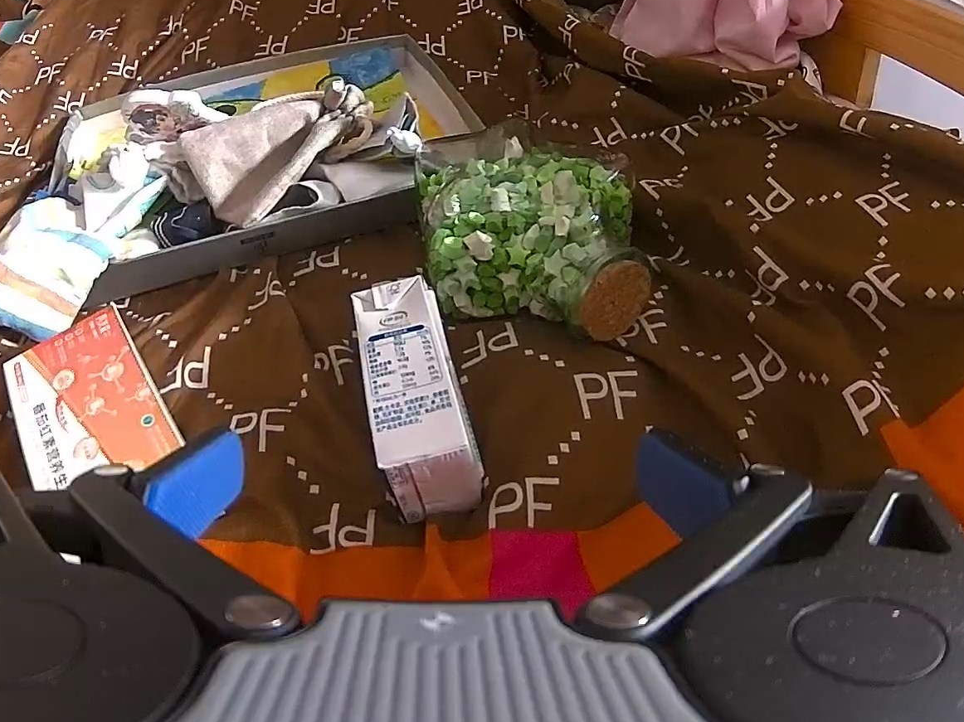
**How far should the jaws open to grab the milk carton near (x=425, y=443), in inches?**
1.5 in

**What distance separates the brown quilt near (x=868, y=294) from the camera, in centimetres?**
23.3 cm

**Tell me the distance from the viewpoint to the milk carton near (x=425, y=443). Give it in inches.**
9.4 in

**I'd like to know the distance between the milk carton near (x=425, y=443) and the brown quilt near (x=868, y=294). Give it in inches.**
8.3 in

